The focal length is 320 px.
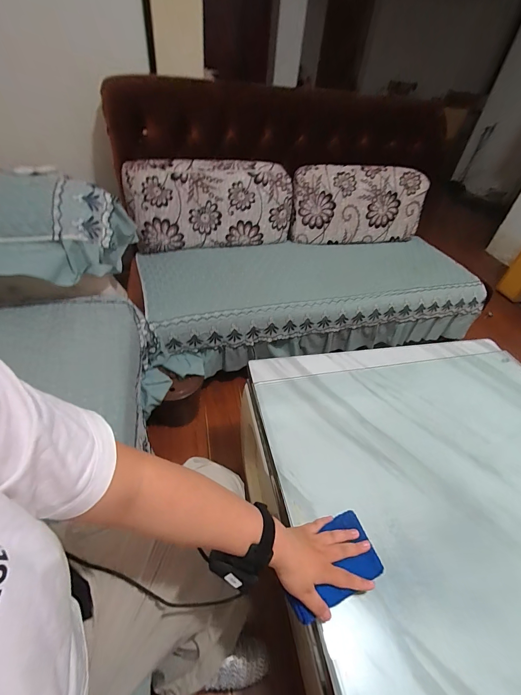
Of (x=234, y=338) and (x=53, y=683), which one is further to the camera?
(x=234, y=338)

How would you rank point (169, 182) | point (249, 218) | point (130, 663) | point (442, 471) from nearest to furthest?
1. point (130, 663)
2. point (442, 471)
3. point (169, 182)
4. point (249, 218)

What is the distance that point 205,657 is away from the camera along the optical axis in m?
0.640

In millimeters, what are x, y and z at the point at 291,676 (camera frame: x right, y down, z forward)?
(76, 801, 771)

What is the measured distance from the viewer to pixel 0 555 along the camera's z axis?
203 millimetres

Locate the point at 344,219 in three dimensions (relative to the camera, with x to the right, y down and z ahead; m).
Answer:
(0.407, -0.615, 1.525)

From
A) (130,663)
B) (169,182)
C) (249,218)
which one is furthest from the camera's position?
(249,218)

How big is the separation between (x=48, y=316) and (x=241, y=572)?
83.7cm

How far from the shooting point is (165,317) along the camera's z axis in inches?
43.00

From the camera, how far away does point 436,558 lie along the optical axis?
0.523m

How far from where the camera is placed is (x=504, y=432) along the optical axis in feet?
2.405

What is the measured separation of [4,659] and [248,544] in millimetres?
257

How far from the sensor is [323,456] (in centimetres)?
65.8

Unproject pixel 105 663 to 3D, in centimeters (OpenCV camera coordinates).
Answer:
(-21.8, 44.6, 44.6)

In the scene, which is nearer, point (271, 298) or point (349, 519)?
point (349, 519)

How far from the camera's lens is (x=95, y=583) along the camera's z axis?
1.459 feet

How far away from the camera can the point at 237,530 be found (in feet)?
1.282

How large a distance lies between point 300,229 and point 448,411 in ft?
3.495

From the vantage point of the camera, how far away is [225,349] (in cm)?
122.6

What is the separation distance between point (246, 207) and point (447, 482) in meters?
1.235

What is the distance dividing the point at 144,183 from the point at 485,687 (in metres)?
1.579

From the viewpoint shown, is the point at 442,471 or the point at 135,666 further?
the point at 442,471

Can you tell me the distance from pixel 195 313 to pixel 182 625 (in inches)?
32.85
